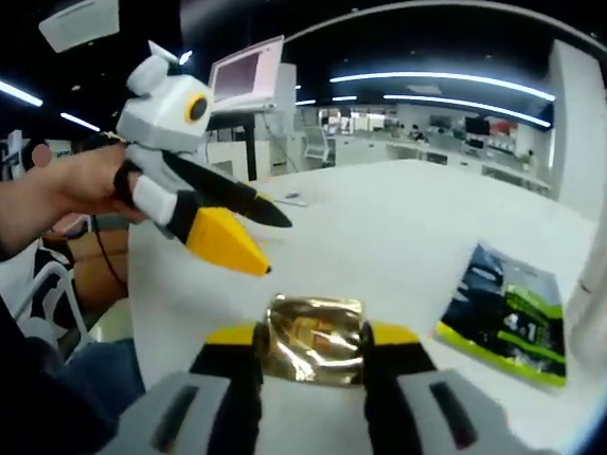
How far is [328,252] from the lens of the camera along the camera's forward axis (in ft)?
0.701

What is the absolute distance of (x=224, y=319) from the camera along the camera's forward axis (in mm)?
136

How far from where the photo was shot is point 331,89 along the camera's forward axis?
4.730m

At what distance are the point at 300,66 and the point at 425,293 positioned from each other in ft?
18.425

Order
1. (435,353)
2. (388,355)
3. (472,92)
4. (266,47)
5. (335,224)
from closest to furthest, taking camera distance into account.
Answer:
(388,355) < (435,353) < (335,224) < (266,47) < (472,92)

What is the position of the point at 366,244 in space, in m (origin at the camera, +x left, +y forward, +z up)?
(-0.065, 0.226, -0.018)

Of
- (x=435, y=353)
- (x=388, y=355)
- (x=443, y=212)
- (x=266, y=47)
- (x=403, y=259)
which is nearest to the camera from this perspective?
(x=388, y=355)

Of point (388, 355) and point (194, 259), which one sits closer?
point (388, 355)

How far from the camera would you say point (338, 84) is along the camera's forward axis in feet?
15.012

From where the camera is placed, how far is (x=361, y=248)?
0.221m

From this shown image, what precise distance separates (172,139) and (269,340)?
0.165 meters

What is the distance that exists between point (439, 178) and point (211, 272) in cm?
65.2

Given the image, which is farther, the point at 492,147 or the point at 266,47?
the point at 492,147

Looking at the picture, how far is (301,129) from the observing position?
362.8 centimetres

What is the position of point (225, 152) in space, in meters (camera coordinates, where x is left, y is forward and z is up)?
(0.691, 1.794, 0.655)

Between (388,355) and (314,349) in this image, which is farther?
(314,349)

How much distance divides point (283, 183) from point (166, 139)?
33.3 cm

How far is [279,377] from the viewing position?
0.098m

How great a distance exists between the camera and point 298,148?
11.771 feet

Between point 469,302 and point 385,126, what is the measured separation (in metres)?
5.358

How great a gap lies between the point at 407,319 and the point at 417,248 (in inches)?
4.22

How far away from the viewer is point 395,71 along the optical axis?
3.673 meters

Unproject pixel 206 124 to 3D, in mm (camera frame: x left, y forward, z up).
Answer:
(90, 175, 95)
